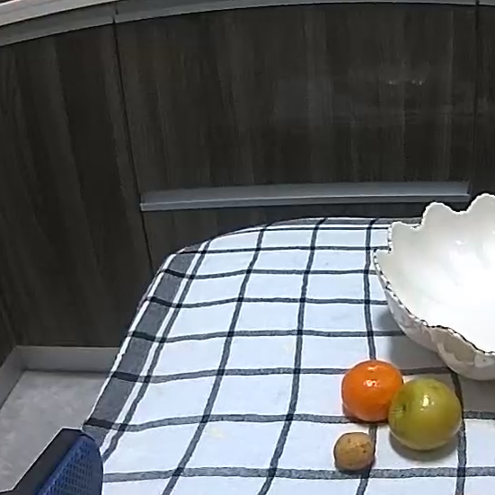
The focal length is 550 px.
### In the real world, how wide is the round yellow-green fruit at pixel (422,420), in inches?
Maybe 1.8 inches.

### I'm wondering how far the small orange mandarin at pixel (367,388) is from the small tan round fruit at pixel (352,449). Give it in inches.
Roughly 2.0 inches.

